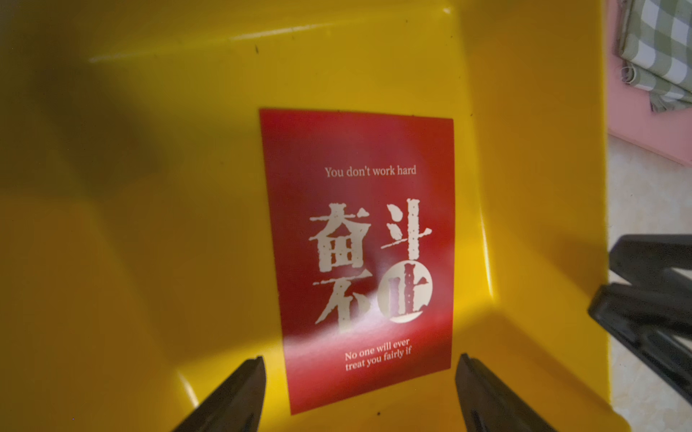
the green-white checked cloth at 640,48 offset from gripper (L/R)	29.7 centimetres right
fingers-to-green-white checked cloth vertical offset, gripper frame	13.1 centimetres up
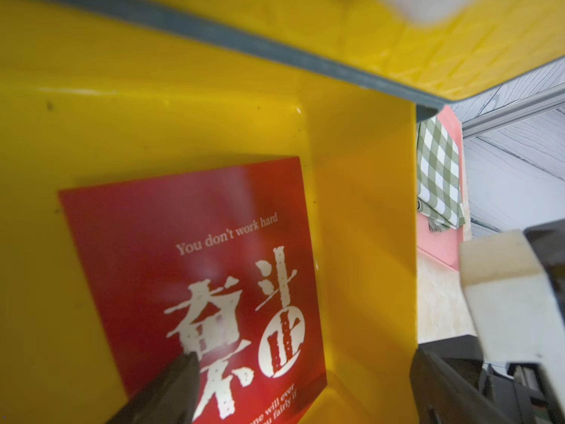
the pink tray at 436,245 offset from gripper (L/R)	22.7 centimetres right
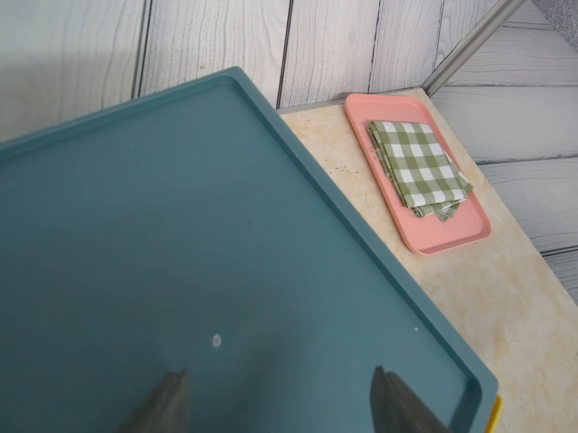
the blue case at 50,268 offset from gripper (L/R)	7.5 centimetres left
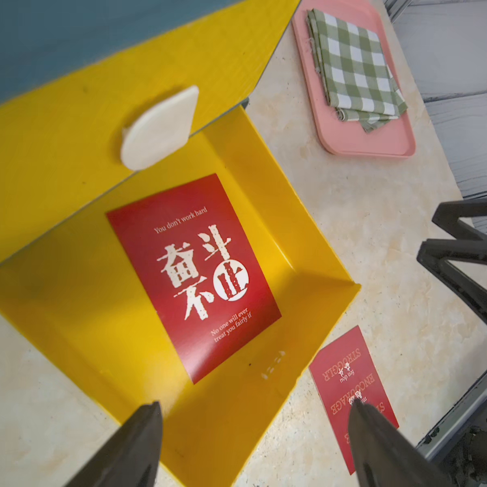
the drawer at 67,289 offset from gripper (L/R)	12.6 centimetres left
